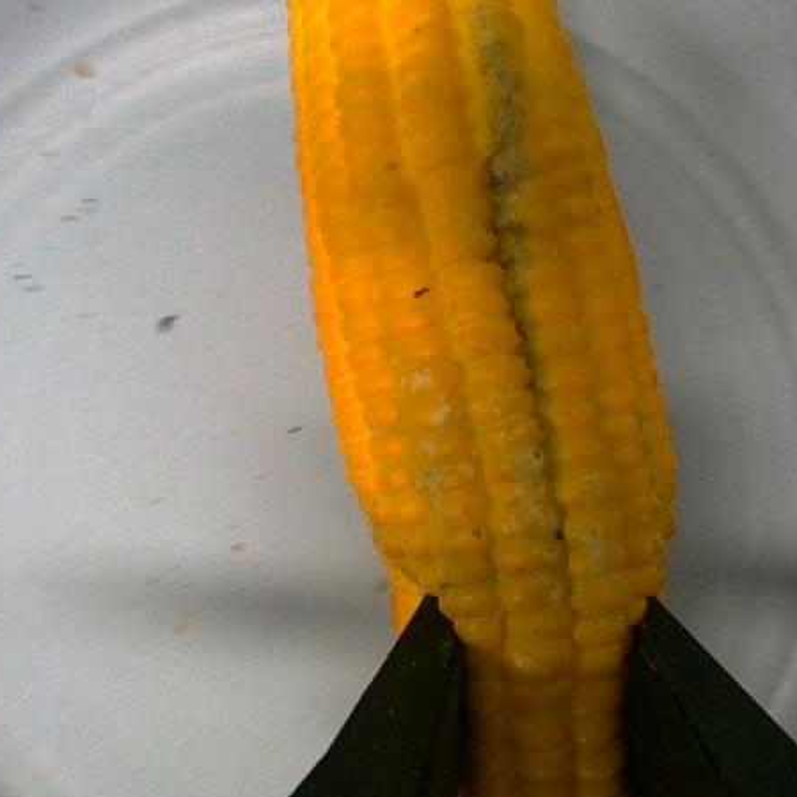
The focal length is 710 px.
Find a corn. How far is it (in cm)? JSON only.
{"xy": [483, 327], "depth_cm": 8.2}
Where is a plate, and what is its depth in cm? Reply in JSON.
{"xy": [141, 629], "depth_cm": 13.3}
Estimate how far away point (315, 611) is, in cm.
13.3
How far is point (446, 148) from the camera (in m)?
0.085
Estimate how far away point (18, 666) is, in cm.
13.3
